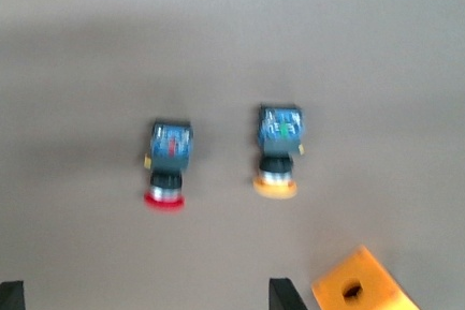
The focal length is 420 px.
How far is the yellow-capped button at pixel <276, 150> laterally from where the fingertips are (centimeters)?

Relative to the jaws, the side-to-side position of the yellow-capped button at pixel <276, 150> is 10.0 centimetres right.

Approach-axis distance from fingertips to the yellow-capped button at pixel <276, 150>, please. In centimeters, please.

The gripper's remaining advance to be level with the yellow-capped button at pixel <276, 150> is 19.6 centimetres.

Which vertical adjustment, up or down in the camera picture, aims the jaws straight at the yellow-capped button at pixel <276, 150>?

For pointing at the yellow-capped button at pixel <276, 150>, the required shift in the wrist image is up.

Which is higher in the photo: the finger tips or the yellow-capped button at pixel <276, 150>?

The yellow-capped button at pixel <276, 150> is higher in the photo.

